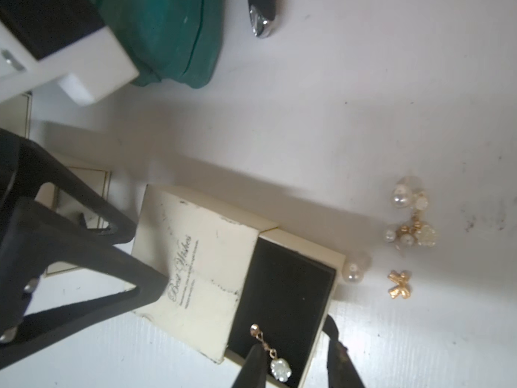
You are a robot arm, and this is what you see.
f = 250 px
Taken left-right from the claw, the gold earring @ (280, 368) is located 0.5 centimetres left.
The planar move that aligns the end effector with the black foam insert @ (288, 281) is 0.1 centimetres left and 0.2 centimetres up.
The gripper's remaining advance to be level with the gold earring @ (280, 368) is 2.4 centimetres.
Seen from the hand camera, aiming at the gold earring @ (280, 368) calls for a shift down.
